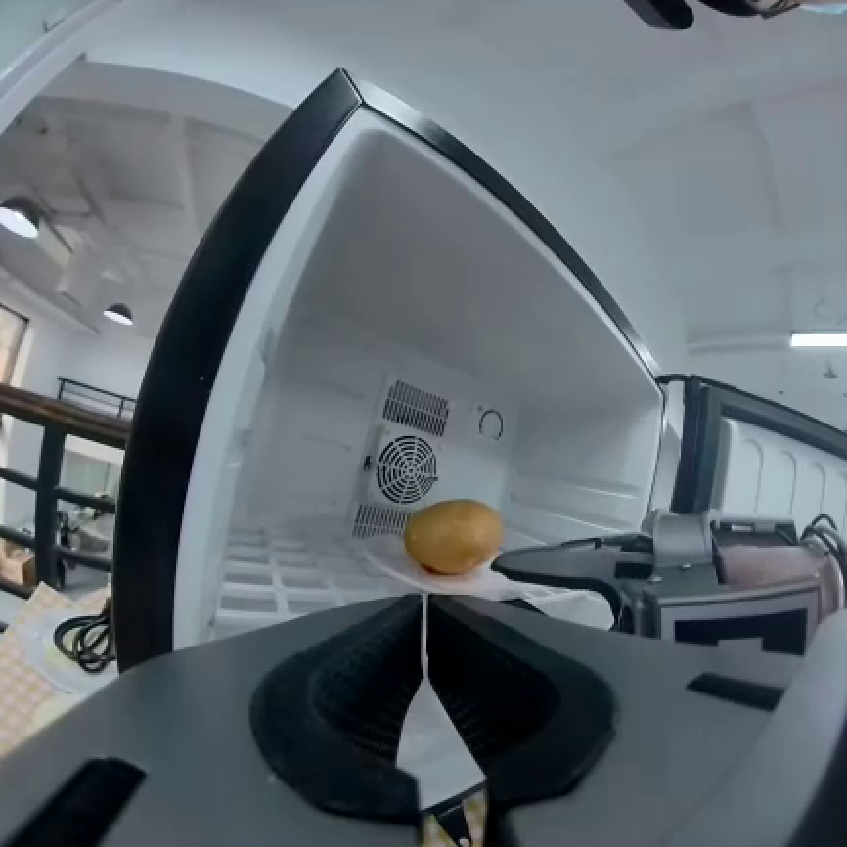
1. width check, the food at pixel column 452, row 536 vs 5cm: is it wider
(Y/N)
Y
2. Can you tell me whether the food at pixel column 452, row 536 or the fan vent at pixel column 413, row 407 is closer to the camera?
food
